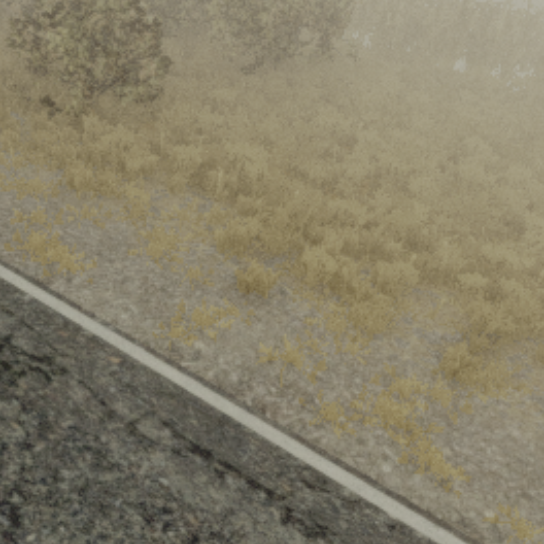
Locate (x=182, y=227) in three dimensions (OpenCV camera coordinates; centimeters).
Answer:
(-123, -59, 866)

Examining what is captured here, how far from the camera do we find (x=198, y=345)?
6763mm

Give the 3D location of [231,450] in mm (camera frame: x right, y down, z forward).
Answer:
(-365, 1469, 5504)

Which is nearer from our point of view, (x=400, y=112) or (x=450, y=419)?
(x=450, y=419)

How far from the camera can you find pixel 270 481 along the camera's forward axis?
534 centimetres

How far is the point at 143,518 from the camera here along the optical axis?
186 inches

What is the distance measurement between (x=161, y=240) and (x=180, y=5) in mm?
8498

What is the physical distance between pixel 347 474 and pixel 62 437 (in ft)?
7.68

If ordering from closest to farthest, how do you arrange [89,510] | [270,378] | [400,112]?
[89,510]
[270,378]
[400,112]

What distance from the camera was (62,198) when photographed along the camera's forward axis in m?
8.69

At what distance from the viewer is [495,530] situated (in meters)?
5.65

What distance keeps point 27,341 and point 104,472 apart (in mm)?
1707

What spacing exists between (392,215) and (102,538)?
20.4 ft

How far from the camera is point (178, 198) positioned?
9.32 meters

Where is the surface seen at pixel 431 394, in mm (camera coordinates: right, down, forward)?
(1512, 1202, 6893)

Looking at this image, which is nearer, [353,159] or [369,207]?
[369,207]

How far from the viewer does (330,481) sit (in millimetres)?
5504

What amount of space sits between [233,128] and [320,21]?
3499 mm

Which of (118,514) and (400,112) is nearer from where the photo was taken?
(118,514)

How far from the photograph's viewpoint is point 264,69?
1460 cm

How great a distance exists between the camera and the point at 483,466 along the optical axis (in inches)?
246

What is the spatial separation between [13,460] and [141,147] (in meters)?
6.58

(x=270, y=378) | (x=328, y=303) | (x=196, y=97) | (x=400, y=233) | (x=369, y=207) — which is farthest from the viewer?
(x=196, y=97)
